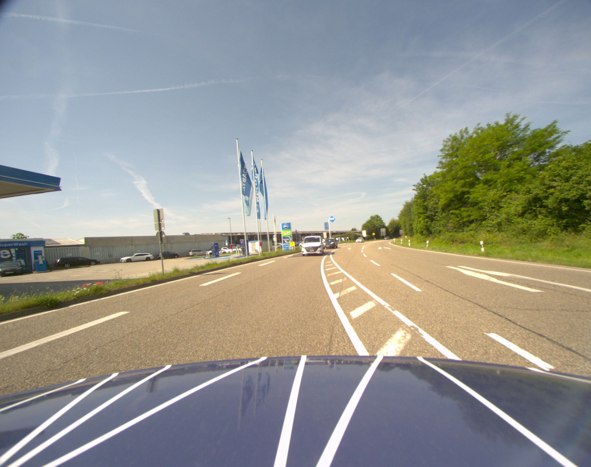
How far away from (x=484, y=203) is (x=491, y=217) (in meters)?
1.65

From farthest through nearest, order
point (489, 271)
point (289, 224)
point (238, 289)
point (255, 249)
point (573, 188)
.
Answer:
point (255, 249) > point (289, 224) > point (573, 188) > point (489, 271) > point (238, 289)

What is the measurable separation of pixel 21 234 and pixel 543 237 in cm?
5609

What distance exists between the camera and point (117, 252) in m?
40.4

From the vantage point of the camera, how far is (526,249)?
45.7 ft

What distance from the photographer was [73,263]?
1338 inches

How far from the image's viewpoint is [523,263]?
11.3 meters

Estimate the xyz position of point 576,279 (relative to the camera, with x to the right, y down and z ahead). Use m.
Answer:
(9.68, 1.57, 7.33)

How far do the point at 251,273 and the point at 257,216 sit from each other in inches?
399

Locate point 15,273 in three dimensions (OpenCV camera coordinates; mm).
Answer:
(-27668, 4047, 23347)

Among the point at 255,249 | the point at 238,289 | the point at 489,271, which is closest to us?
the point at 238,289

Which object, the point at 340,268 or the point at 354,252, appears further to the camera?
the point at 354,252

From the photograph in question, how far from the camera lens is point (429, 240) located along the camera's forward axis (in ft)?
102

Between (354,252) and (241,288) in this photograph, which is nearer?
(241,288)

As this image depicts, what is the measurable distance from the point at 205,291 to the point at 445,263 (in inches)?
508

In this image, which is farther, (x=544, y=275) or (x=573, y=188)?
(x=573, y=188)

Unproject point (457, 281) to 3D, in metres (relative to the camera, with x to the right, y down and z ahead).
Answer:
(5.90, 1.73, 7.88)

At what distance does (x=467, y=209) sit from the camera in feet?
69.8

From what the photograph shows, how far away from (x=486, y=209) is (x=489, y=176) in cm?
350

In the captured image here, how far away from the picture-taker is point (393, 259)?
15898 millimetres

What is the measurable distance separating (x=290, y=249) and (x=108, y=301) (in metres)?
23.3

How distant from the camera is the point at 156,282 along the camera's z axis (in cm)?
901

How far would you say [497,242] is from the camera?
56.2 feet
